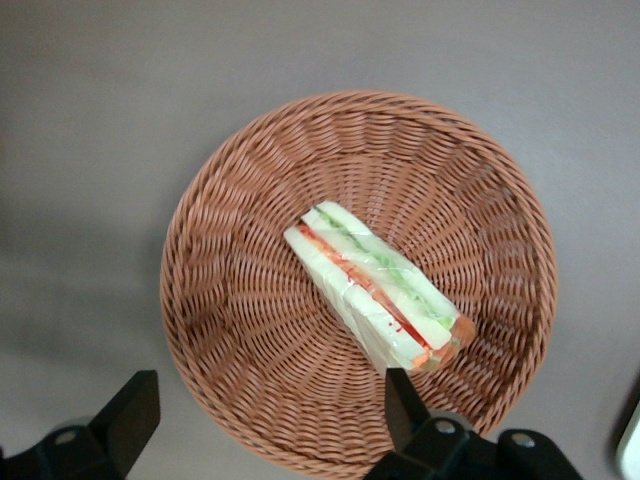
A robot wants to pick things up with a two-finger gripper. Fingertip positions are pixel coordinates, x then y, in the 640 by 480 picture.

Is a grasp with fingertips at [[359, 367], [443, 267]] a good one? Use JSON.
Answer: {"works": true}

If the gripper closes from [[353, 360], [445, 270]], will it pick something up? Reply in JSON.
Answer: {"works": true}

